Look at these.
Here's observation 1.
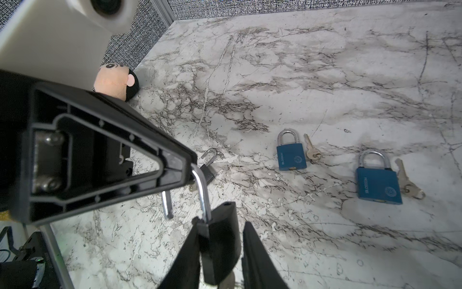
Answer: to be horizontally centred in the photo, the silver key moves left.
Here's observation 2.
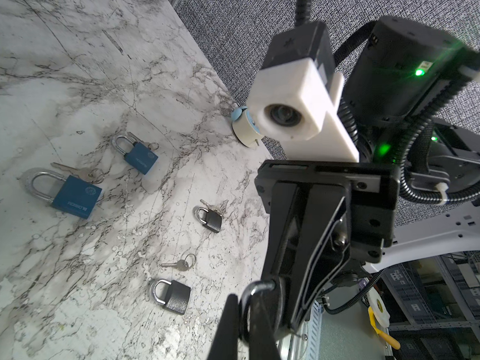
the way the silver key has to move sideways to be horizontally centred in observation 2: right.
